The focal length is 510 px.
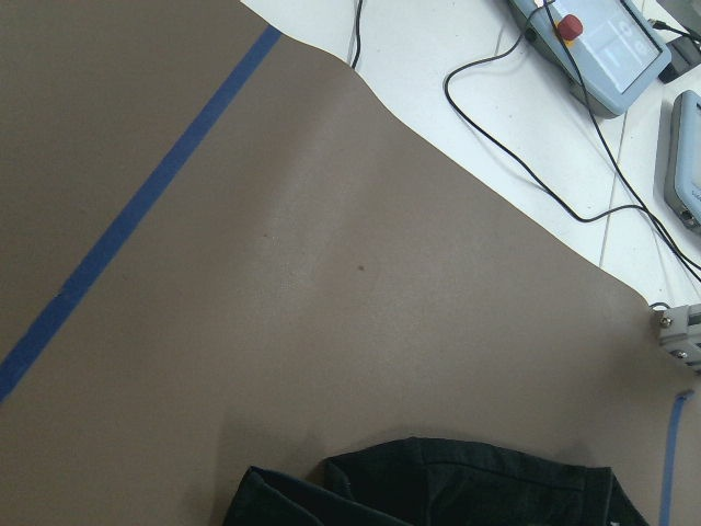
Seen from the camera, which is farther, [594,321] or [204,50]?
[594,321]

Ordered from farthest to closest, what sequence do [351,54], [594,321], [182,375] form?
[351,54]
[594,321]
[182,375]

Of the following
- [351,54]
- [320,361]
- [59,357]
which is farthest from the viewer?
[351,54]

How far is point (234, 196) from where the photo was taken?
0.930 ft

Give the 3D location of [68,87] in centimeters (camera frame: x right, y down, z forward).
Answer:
(-14.5, -9.2, 26.1)

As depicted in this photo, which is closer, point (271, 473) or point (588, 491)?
point (271, 473)

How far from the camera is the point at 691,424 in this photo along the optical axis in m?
0.398

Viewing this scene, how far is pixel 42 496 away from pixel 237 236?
146mm

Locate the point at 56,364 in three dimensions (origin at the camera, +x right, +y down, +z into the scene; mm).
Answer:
(-128, 43, 221)

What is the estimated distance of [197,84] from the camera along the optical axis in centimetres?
29.5

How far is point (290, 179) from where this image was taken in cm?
30.3

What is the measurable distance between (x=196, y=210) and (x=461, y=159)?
332 mm

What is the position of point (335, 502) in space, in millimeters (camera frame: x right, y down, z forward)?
(-7, 109, 235)

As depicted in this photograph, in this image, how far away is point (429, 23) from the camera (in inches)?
22.49

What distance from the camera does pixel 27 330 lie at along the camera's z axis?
0.723 feet

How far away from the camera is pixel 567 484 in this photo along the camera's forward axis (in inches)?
12.41

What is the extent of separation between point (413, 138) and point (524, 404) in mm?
194

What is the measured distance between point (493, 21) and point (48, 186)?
1.851 ft

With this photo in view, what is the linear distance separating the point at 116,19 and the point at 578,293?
35.7 cm

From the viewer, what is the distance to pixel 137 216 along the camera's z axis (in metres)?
0.256

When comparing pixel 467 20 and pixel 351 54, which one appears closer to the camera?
pixel 351 54

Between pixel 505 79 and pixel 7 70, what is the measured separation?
51.2 cm

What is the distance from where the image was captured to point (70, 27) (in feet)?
0.888
